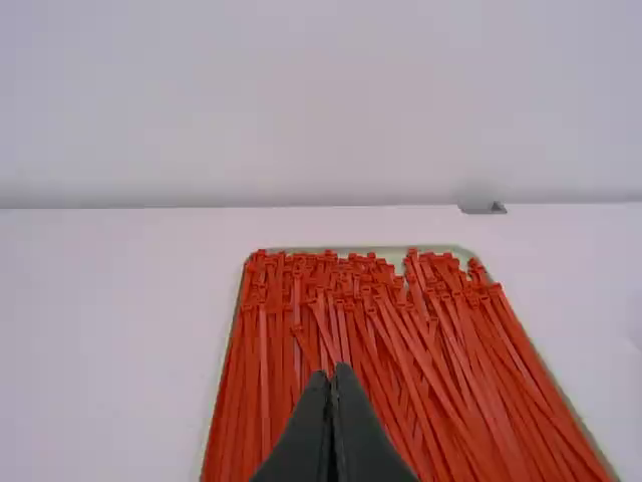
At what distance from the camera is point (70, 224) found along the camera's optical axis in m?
0.50

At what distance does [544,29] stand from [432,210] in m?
0.26

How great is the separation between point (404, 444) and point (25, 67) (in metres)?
0.58

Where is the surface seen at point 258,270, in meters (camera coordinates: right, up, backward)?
(-0.075, -0.027, -0.413)

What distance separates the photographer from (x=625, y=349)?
342mm

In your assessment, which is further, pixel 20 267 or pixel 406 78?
pixel 406 78

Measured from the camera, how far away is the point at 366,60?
48.7 cm

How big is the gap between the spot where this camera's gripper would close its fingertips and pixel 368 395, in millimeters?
212

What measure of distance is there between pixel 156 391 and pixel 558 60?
1.922ft

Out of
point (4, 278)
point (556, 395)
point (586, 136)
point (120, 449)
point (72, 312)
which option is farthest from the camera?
point (586, 136)

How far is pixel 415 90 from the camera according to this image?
50.9 centimetres

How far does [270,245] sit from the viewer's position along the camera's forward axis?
47.1cm

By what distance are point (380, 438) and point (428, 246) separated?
414 mm

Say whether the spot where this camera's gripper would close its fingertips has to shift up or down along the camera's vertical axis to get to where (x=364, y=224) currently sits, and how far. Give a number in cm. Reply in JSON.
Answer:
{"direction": "up", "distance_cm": 6.2}

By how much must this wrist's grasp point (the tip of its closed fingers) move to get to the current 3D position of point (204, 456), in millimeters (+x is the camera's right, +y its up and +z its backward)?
(-80, -99, -150)

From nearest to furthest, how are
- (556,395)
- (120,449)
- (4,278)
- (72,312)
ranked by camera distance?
(120,449) → (556,395) → (72,312) → (4,278)

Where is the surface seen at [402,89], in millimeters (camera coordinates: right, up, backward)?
(95, 202, -508)

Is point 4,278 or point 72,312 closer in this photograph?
point 72,312

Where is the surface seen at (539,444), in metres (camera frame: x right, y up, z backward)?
(0.140, -0.133, -0.259)

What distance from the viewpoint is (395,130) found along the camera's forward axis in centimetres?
53.5

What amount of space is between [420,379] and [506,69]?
41.7 cm

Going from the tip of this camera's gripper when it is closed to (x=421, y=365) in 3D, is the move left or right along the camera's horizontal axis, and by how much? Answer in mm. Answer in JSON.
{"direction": "right", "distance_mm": 72}

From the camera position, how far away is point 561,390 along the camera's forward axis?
0.970ft

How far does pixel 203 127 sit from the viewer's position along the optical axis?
519 mm

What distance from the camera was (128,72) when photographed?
48.1 centimetres

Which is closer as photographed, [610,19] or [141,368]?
[141,368]

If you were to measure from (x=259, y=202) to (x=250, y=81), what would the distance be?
16.6 cm
